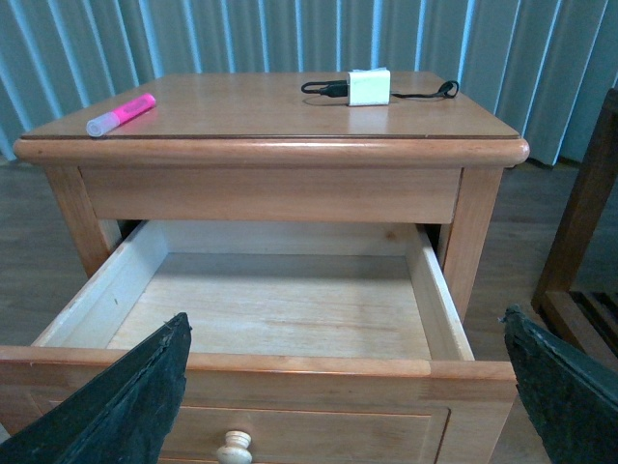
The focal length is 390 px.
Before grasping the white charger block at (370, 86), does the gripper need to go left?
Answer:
no
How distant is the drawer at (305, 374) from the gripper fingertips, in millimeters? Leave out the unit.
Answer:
156
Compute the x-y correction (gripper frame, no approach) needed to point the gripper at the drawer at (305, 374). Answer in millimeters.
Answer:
11 to the left; 126 down
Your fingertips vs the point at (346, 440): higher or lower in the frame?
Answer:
higher
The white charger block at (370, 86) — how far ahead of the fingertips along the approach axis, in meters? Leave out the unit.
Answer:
0.391
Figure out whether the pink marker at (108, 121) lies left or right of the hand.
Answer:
left
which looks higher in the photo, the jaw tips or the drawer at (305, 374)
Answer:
the jaw tips
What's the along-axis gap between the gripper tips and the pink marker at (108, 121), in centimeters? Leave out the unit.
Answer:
30.4
